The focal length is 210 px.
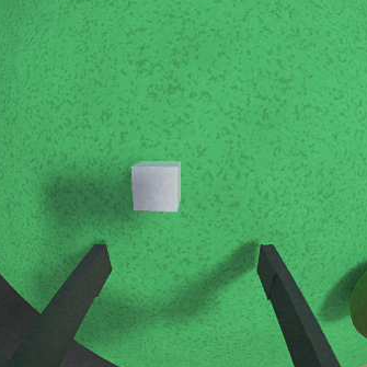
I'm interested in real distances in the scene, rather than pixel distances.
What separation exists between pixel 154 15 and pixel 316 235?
16.6cm

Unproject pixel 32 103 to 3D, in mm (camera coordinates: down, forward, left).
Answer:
(-53, 107, 99)

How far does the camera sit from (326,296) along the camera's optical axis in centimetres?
12.6

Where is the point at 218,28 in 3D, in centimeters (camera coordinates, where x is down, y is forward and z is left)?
(-8.4, 9.1, -1.7)

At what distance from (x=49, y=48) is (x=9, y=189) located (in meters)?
0.104

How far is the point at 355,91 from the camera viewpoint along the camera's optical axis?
0.091 m

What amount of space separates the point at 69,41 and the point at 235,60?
10.1 centimetres

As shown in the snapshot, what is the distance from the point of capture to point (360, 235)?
0.113 meters

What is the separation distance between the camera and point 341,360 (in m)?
0.155

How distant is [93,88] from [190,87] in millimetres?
55

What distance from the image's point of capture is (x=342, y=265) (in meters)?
0.119

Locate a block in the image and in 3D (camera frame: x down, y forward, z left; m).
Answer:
(156, 185), at (0.001, 0.092, 0.012)

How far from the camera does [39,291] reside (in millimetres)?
145

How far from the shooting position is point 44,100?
0.106m

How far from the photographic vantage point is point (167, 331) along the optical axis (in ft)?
0.467
